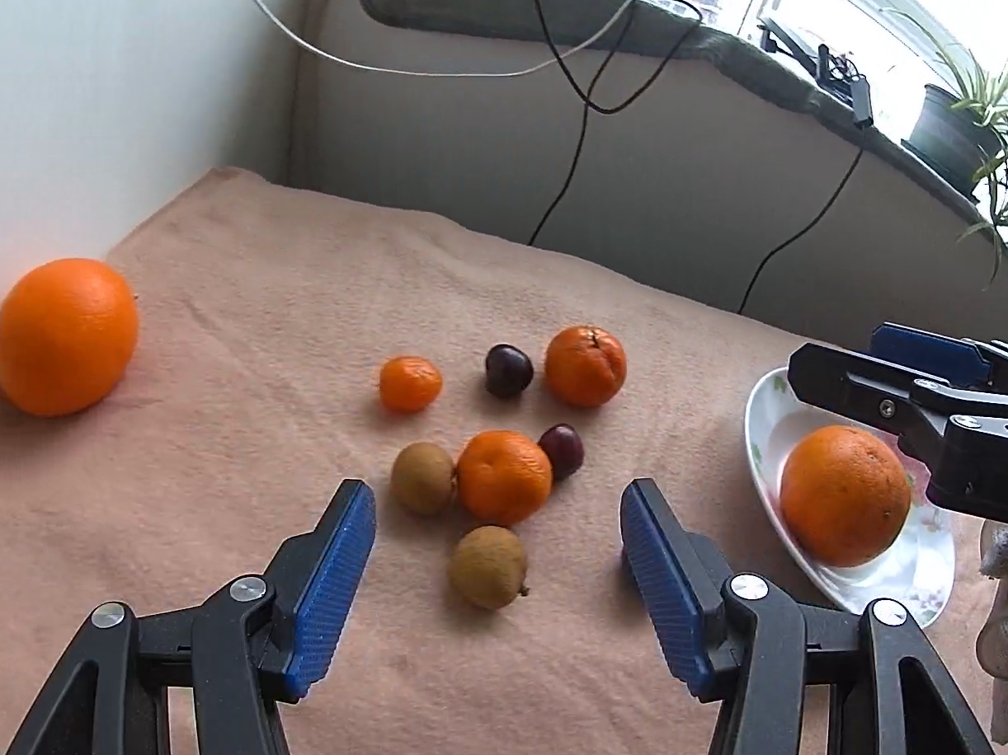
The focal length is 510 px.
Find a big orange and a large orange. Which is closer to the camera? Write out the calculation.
Big orange: pixel (506, 477), depth ≈ 17.5 cm
Large orange: pixel (65, 328), depth ≈ 14.2 cm
Comparison: 14.2 < 17.5
Closer to the camera: large orange
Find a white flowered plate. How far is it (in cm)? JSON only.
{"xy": [780, 433], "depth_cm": 24.9}
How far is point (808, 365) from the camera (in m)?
0.13
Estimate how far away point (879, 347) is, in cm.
17.0
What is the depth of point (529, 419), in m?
0.23
